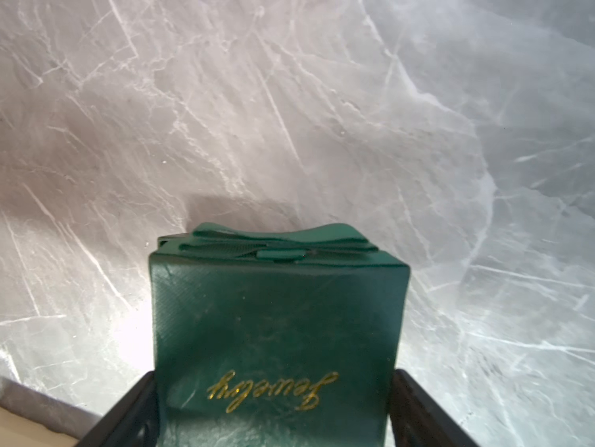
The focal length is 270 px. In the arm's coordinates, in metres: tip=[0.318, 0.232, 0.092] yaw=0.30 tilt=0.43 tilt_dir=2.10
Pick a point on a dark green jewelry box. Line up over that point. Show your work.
Dark green jewelry box: pixel (280, 310)
Going straight down, the gripper lands at: (277, 385)
Error right in the picture ≈ 0.001 m
Error up in the picture ≈ 0.028 m
Picture right, in the arm's axes = (cos(yaw), sin(yaw)) = (cos(0.30), sin(0.30)) = (0.955, 0.296)
Picture up, in the arm's axes = (-sin(yaw), cos(yaw)) = (-0.296, 0.955)
Move = error right × picture right + error up × picture up = 0.001 × (0.955, 0.296) + 0.028 × (-0.296, 0.955) = (-0.007, 0.027) m
Goal = tip + move = (0.318, 0.232) + (-0.007, 0.027) = (0.311, 0.259) m
Distance to move = √((-0.007)² + 0.027²) = 0.028 m
Lined up already (within 0.02 m)? 0.028 ≥ 0.02, so no
